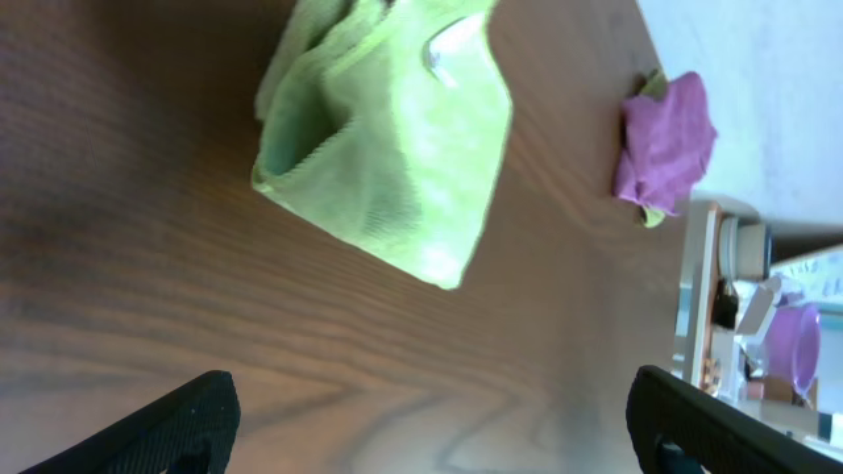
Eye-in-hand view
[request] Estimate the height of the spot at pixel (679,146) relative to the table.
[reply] 2.1 in.
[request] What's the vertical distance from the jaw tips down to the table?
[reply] 4.7 in.
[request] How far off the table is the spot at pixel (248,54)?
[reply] 0.0 in.
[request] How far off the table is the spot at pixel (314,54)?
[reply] 2.0 in.
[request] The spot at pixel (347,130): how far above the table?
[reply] 2.4 in.
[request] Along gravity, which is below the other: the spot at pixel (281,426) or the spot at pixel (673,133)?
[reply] The spot at pixel (281,426).
